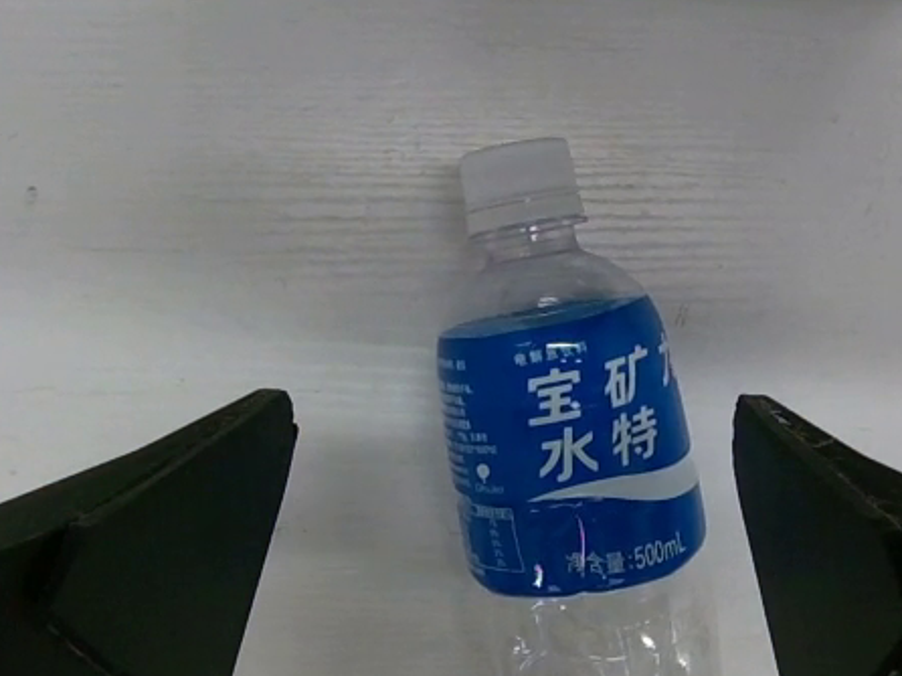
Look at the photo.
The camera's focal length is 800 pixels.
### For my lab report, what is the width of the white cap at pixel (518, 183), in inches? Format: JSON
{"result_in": 1.2}

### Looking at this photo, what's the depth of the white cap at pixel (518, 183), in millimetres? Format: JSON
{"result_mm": 225}

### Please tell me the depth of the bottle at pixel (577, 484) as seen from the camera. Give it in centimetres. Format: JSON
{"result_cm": 19.0}

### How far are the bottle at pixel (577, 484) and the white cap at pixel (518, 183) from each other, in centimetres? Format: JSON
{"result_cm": 8.7}

